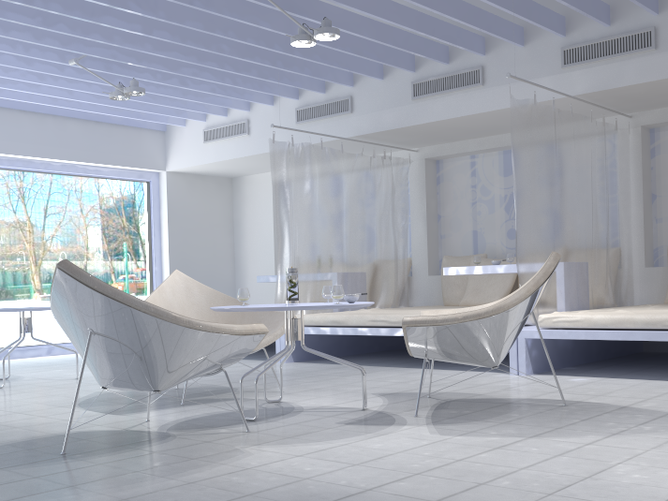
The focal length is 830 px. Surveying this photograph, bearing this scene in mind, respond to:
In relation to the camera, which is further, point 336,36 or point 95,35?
point 95,35

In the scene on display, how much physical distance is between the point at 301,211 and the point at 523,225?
223 cm

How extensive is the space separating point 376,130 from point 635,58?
239 centimetres

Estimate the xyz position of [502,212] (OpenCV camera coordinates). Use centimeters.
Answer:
(163, -37, 802)

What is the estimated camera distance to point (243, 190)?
10195 mm

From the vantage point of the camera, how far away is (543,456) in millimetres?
2871

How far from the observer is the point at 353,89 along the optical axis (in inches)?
304

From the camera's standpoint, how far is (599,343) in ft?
20.4

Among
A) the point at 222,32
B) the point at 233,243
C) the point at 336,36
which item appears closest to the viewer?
the point at 336,36

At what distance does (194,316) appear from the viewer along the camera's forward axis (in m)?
5.14

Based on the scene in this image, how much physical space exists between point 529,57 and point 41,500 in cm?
522

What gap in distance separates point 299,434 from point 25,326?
10.6 feet

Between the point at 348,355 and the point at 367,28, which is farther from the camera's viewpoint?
the point at 348,355

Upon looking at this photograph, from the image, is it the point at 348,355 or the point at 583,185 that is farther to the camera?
the point at 348,355

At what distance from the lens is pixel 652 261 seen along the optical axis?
7016 mm

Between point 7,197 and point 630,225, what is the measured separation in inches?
279

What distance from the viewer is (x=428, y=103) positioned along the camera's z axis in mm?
7158

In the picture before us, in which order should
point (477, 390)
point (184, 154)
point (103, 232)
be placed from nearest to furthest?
point (477, 390), point (184, 154), point (103, 232)

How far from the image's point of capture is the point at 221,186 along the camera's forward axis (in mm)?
10185

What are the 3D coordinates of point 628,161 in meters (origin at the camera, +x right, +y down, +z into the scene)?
(2.45, -0.74, 6.92)

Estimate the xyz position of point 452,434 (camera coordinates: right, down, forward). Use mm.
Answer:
(481, 751, 3344)

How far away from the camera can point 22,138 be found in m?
8.31

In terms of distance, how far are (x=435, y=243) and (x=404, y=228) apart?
43 centimetres
